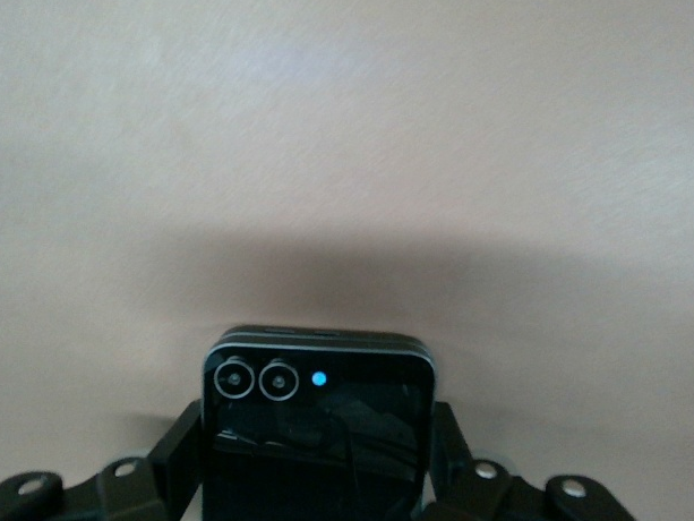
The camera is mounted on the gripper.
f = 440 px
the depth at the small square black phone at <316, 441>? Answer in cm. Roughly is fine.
14 centimetres
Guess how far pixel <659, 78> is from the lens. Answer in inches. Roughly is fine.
6 inches
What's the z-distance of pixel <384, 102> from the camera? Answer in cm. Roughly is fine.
14 centimetres
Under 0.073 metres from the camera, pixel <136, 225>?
No
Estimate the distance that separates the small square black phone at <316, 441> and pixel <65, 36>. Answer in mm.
143 millimetres
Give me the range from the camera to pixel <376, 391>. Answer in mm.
134 millimetres
